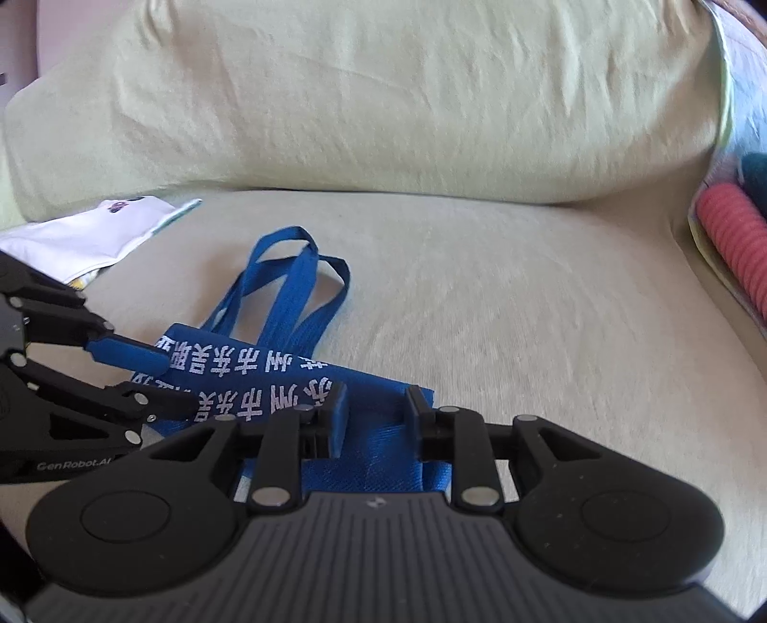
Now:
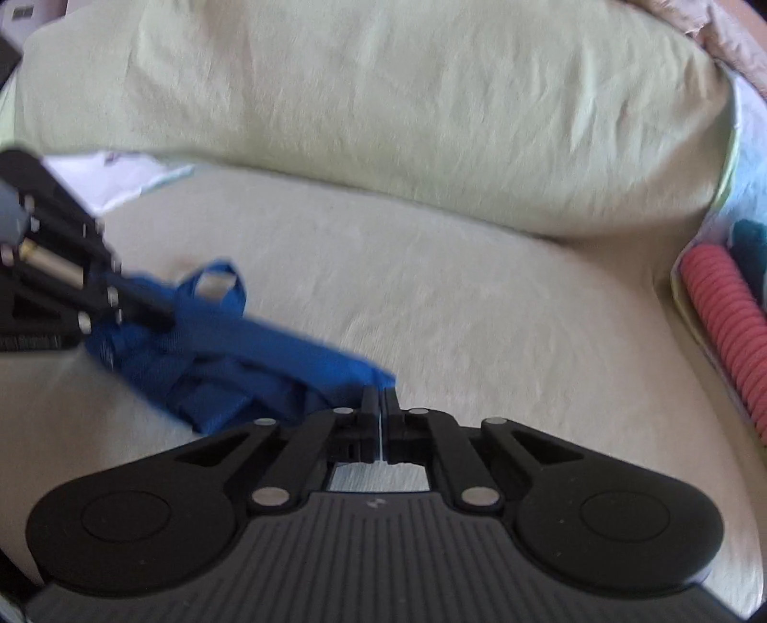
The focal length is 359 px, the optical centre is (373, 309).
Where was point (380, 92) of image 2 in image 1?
[365, 91]
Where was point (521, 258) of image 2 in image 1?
[536, 232]
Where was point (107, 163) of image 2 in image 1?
[113, 212]
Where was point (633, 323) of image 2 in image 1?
[658, 279]
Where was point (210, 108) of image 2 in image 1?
[202, 138]
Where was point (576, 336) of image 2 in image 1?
[602, 305]
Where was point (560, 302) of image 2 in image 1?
[581, 271]
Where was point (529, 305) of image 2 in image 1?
[550, 282]
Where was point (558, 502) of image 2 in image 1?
on the gripper
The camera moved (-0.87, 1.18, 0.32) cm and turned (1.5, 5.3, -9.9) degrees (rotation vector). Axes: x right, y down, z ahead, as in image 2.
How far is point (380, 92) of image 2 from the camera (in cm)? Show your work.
Same point in image 1: (365, 91)
Lens distortion: too large to triangulate
Depth ≈ 42.3 cm
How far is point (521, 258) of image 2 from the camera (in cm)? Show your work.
Same point in image 1: (536, 232)
Lens distortion: too large to triangulate
Depth ≈ 39.3 cm
